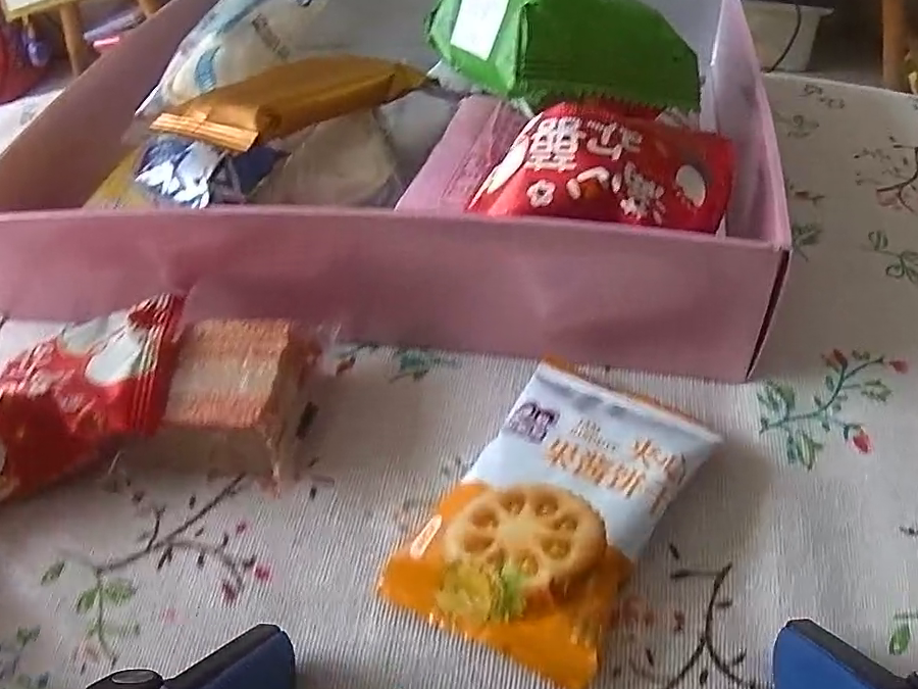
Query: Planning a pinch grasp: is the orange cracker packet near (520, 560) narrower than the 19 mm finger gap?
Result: Nope.
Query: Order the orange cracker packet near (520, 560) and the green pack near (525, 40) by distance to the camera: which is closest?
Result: The orange cracker packet.
